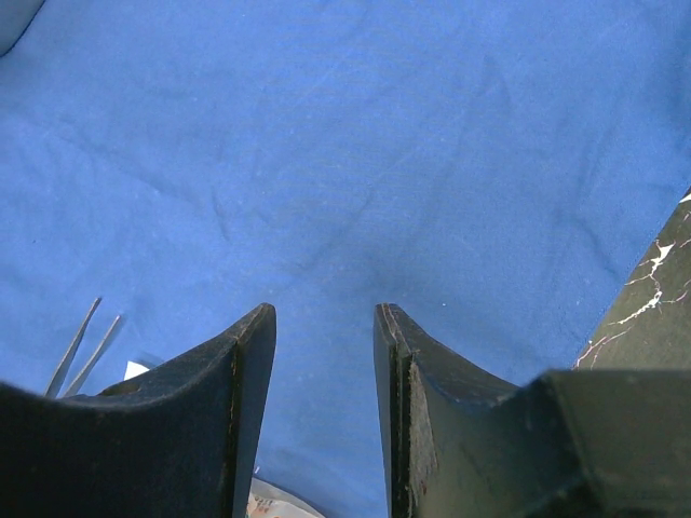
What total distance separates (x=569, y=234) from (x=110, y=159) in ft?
0.92

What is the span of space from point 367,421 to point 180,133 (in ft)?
0.69

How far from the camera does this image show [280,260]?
25.4 cm

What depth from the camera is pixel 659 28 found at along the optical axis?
22.3cm

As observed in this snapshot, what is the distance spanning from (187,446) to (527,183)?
0.722ft

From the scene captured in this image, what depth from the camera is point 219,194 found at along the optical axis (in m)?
0.26

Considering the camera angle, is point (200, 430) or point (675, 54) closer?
point (200, 430)

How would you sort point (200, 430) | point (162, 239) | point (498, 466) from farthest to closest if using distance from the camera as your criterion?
point (162, 239), point (200, 430), point (498, 466)

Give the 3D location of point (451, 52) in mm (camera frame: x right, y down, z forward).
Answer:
(60, -120, 239)

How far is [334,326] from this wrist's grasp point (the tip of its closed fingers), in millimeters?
101

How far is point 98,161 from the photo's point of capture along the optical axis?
0.27 metres

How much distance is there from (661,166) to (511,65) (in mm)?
96

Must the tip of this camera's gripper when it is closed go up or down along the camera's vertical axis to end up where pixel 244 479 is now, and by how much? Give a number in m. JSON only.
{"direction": "down", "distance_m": 0.037}

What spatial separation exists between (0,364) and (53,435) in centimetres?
32.2

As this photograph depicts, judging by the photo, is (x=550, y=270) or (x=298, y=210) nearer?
(x=550, y=270)

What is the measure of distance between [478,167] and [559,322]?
0.10m

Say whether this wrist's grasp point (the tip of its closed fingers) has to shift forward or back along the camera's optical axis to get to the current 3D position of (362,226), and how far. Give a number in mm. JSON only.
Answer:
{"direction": "forward", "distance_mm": 97}

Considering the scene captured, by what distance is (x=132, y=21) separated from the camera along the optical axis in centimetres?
27.2

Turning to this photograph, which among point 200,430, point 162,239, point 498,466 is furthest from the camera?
point 162,239

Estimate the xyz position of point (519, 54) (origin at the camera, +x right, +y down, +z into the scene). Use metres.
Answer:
(0.096, -0.116, 0.234)

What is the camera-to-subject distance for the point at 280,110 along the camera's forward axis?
255 millimetres

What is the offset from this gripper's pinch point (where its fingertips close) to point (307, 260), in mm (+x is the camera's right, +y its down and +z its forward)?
(-15, -18, 102)

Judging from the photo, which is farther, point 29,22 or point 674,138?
point 29,22

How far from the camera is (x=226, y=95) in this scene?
0.26m

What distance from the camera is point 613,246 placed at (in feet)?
0.74

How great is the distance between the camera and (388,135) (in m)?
0.24

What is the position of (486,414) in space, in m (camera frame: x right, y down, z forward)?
(0.015, 0.016, 0.045)
